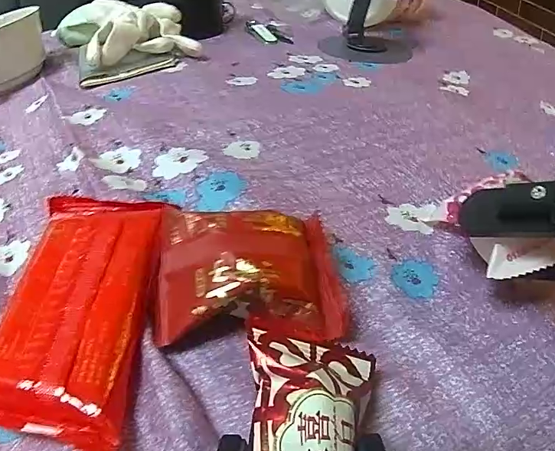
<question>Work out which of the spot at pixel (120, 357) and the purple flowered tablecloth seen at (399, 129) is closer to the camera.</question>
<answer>spot at pixel (120, 357)</answer>
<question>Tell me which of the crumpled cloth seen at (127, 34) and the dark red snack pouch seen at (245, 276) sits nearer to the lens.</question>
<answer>dark red snack pouch</answer>
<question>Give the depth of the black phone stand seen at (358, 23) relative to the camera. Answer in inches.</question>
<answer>15.8</answer>
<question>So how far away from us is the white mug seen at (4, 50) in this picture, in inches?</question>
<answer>13.5</answer>
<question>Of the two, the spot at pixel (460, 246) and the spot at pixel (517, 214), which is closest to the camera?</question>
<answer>spot at pixel (517, 214)</answer>
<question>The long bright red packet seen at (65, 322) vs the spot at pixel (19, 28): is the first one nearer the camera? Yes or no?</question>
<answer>yes</answer>
